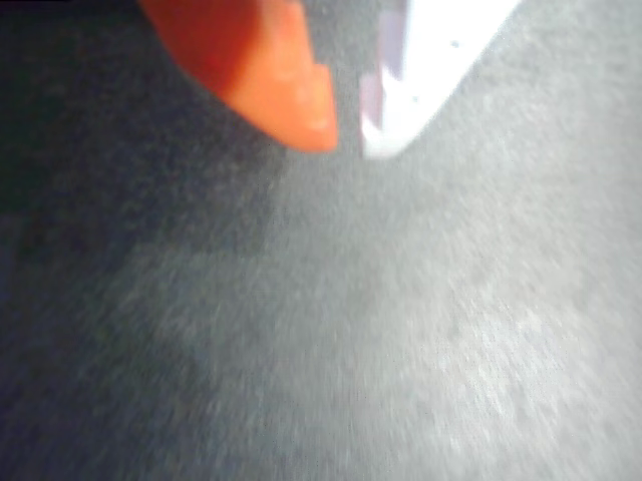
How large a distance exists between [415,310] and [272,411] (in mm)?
28

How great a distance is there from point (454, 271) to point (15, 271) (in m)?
0.07

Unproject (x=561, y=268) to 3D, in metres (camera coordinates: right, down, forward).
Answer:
(0.036, 0.005, 0.107)

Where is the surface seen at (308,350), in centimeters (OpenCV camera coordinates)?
(-0.6, 1.8, 10.5)

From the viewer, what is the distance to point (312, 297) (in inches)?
4.17

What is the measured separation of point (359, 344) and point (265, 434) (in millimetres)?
21

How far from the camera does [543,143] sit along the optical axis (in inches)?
4.33

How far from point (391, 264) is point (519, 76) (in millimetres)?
39

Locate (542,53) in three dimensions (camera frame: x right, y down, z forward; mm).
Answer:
(34, -32, 111)

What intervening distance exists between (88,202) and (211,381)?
3.5cm

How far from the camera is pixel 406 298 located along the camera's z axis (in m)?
0.11

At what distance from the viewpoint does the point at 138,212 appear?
10.5cm

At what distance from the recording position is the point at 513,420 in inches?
4.10

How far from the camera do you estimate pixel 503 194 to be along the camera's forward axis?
109mm

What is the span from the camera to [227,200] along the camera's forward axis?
0.350 feet

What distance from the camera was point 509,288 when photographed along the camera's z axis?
0.11 meters

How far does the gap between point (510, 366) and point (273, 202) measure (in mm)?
47

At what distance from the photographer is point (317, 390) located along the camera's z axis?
10.4 centimetres
